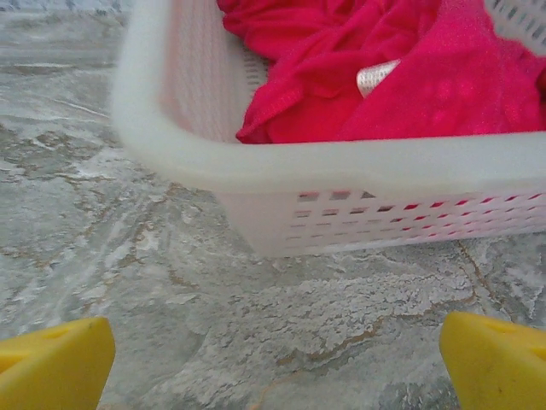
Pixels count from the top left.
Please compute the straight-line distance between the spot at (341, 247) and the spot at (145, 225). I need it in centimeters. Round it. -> 11cm.
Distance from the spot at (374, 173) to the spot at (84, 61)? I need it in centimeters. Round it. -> 32cm.
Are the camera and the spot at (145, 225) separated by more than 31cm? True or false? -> False.
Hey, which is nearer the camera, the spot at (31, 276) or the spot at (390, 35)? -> The spot at (31, 276).
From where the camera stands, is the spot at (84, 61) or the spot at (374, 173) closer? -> The spot at (374, 173).
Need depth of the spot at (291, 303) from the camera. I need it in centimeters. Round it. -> 16cm.
